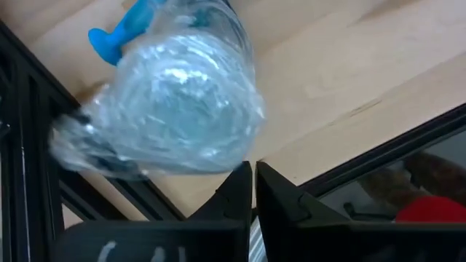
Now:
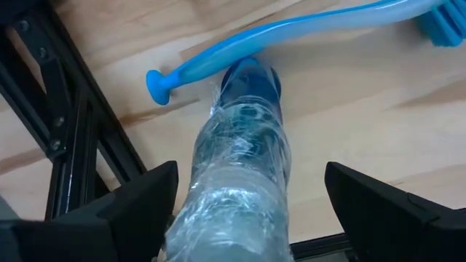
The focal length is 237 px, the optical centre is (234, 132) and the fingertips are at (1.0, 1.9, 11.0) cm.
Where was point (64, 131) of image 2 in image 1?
[5, 108]
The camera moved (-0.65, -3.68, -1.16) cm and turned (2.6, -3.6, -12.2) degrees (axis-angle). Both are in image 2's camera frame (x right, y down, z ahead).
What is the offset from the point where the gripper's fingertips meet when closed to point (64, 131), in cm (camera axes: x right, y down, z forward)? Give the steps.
In image 1: (5, 108)
Lens distortion: small
Without the rotation = (5, 108) rotated by (-2.6, 3.6, 12.2) degrees = (42, 76)
Disparity in y = 76 - 131 = -55 px
Pixels from centre = 76 - 132 = -56 px
Depth = (focal length · move down - pixels from centre · move ahead) / disparity = (237 · (-3.68) - (-56) · (-1.16)) / (-55) = (-872.16 - 64.96) / (-55) = -937.12 / (-55) = 17.0 cm
Right of the camera ≈ -12.4 cm
Down from the camera ≈ -0.1 cm
From the fingertips = (right, down, depth) - fingertips = (-12.4, -0.1, 17.0) - (1.0, 1.9, 11.0) = (-13.4, -2.0, 6.0) cm
Would closing now pinch that exact spot? no
